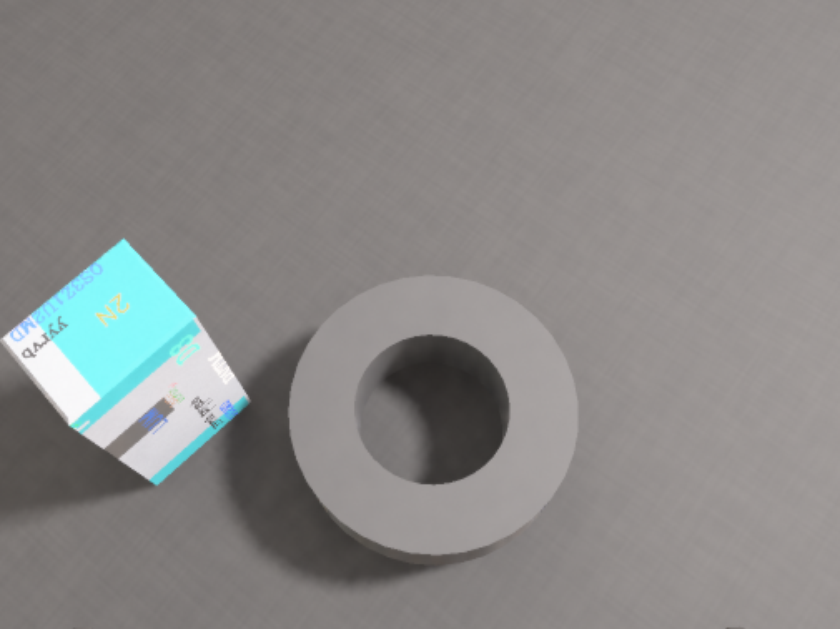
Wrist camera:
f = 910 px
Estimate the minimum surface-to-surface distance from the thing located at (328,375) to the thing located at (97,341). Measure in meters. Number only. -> 0.012
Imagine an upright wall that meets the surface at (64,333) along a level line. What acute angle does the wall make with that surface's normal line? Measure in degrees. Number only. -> 0
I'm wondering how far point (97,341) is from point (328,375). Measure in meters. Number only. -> 0.052
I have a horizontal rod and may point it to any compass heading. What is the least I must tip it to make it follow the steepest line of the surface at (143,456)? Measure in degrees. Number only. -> 90
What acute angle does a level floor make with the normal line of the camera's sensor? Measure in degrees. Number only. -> 69
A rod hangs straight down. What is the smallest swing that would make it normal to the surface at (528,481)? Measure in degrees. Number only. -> 0
